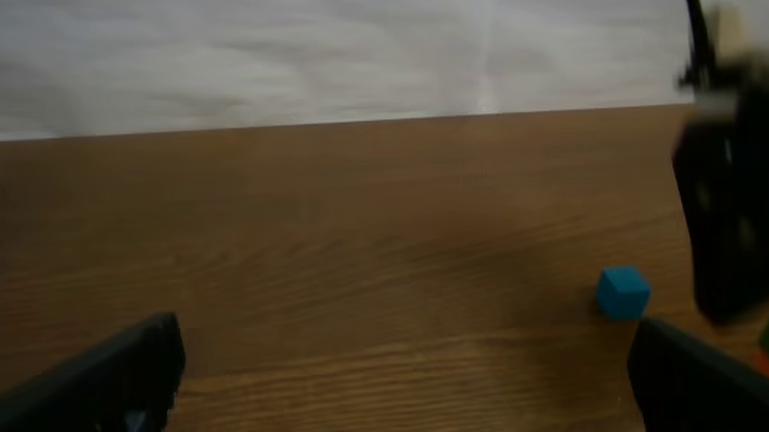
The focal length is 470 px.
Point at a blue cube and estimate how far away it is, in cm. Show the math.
Position in the image: (622, 290)
Edges: (623, 267), (623, 320)
Apparent span = 320 - 267 = 53 px
Physical span ≈ 3.9 cm
Distance from the camera = focal length * physical span / apparent span = 470 * 3.9 / 53 = 34.6 cm
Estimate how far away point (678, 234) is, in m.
0.441
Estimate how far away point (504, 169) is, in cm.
54.3
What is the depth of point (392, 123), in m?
0.649
